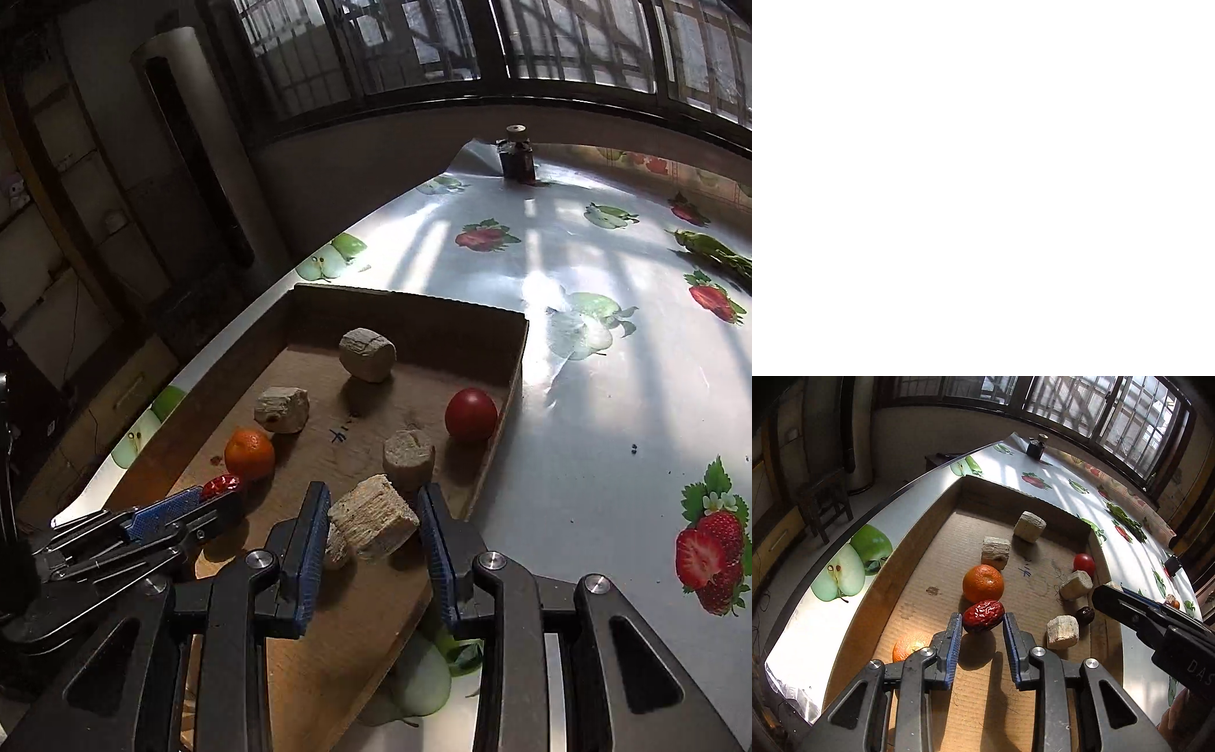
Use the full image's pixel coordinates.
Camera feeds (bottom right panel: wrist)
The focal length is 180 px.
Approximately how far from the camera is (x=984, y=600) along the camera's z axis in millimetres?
128

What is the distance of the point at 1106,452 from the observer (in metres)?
0.86

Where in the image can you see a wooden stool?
[824, 500]

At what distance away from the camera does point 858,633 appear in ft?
0.29

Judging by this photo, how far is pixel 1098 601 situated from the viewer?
0.11 meters

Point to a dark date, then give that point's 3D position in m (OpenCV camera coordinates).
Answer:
(1086,615), at (0.102, 0.044, 0.151)

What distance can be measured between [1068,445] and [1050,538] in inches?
45.16

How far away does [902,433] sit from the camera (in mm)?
1073

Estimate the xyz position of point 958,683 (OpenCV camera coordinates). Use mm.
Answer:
(-18, 80, 107)

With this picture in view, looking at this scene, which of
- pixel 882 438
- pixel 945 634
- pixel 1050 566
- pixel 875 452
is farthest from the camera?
pixel 875 452

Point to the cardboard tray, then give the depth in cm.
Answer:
(891, 561), 11.7 cm

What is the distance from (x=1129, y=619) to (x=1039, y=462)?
56.6 centimetres

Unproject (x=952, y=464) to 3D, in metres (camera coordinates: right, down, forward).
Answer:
(-0.049, -0.175, 0.253)

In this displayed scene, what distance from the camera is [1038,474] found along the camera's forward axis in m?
0.40

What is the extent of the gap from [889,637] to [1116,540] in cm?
42.4

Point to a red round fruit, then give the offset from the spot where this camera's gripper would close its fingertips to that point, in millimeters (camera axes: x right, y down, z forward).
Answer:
(1084,563), offset (119, -43, 54)

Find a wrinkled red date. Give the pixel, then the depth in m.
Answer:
(984,615), 0.117 m

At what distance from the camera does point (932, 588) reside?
14.8cm

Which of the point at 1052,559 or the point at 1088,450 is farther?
the point at 1088,450

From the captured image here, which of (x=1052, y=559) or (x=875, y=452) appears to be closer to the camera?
(x=1052, y=559)

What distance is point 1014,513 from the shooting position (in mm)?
236

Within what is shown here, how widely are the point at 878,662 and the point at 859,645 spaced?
0.04 metres
